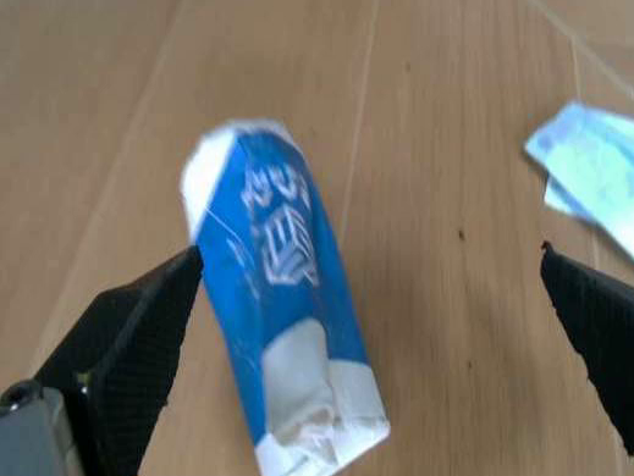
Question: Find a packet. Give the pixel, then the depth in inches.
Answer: (285, 313), 6 inches

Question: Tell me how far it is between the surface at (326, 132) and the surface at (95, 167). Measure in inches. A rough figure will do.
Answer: 6 inches

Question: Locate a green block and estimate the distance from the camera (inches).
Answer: Not in frame

